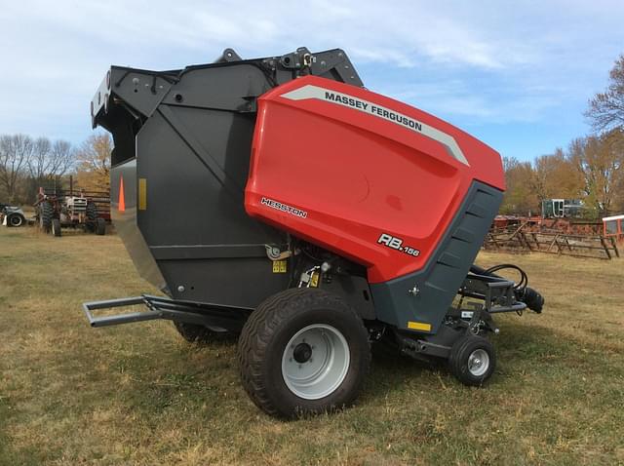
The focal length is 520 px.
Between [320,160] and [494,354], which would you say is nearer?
[320,160]

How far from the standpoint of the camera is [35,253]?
14.9 m

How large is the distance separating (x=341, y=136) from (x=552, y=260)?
1428cm

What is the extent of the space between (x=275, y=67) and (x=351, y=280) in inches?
66.7

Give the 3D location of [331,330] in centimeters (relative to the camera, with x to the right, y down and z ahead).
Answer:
(13, 68, 362)

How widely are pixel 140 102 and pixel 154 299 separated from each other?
168cm

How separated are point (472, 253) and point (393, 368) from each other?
1.26 meters

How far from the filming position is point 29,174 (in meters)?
72.1

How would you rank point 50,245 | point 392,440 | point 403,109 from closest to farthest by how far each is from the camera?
point 392,440, point 403,109, point 50,245

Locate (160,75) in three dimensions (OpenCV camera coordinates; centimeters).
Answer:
(-101, -105, 346)

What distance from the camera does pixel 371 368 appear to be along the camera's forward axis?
460 cm

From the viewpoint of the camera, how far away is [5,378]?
169 inches

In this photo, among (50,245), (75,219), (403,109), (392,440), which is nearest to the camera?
(392,440)

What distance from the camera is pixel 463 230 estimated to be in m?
4.14

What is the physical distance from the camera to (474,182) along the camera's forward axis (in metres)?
4.15

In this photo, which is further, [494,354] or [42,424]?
[494,354]

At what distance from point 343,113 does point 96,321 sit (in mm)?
2273

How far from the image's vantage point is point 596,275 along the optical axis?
12.3 meters

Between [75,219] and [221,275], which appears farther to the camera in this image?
[75,219]

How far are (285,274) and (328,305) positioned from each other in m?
0.59

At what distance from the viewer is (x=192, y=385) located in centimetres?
416

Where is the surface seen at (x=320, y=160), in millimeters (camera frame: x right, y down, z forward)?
(58, -511, 3645)

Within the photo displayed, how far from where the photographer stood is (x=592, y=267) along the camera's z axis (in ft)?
46.2
